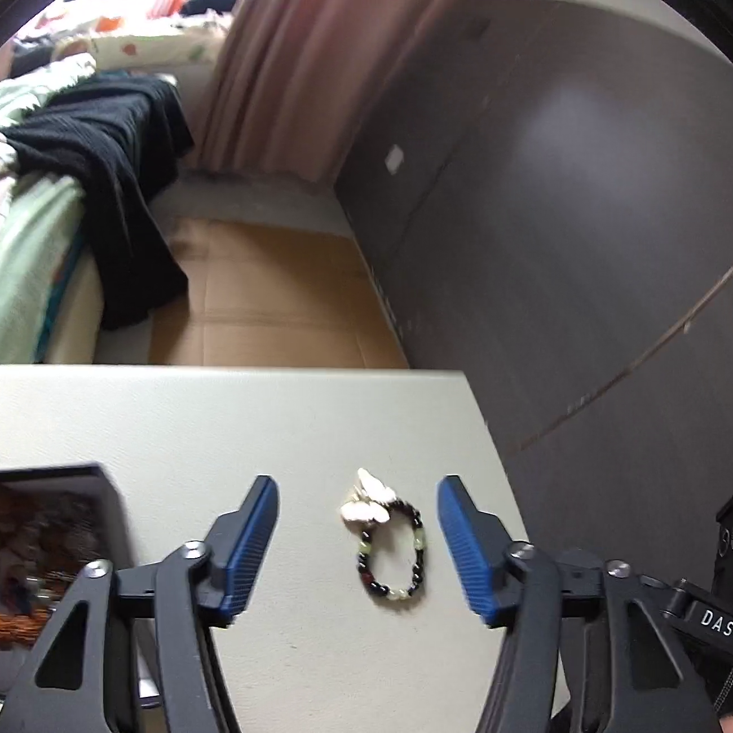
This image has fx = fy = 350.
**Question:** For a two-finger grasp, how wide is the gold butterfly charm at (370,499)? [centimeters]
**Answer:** 2.8 centimeters

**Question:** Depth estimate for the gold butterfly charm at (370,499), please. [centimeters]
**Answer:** 23.2 centimeters

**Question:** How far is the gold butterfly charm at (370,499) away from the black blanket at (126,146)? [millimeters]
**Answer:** 720 millimeters

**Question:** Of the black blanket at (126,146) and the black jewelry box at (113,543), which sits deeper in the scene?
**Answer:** The black blanket

